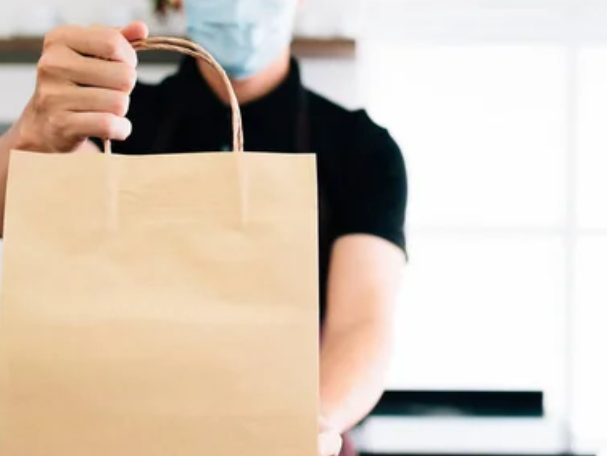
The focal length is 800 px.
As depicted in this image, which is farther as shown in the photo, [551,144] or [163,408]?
[551,144]

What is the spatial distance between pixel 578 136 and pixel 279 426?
8.56 ft

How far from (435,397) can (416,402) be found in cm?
7

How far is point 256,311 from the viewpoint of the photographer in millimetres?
611

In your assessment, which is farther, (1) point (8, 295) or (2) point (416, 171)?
(2) point (416, 171)

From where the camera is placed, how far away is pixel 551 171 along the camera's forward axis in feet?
9.66

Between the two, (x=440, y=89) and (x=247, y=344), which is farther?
(x=440, y=89)

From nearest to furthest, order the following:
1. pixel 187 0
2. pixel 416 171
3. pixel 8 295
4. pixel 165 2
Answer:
1. pixel 8 295
2. pixel 187 0
3. pixel 165 2
4. pixel 416 171

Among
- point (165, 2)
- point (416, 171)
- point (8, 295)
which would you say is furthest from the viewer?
point (416, 171)

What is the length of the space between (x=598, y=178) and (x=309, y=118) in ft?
6.12

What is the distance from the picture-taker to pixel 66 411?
0.60m

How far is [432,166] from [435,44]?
45 cm

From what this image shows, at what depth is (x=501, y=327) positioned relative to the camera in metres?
2.93

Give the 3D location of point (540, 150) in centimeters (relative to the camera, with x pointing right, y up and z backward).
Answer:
(88, 29, -293)

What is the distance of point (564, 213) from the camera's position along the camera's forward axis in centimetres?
296

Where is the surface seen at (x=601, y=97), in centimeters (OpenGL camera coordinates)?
(111, 49, -294)

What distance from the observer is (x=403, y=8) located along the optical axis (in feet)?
9.52

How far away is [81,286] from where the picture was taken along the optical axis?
1.98 ft

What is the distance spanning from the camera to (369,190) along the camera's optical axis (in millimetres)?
1336

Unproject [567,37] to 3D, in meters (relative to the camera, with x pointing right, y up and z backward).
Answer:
(0.97, 0.70, -2.91)

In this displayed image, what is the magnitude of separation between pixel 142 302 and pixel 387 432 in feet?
5.88

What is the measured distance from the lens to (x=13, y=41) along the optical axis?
2.51 meters

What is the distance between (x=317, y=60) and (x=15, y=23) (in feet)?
3.15
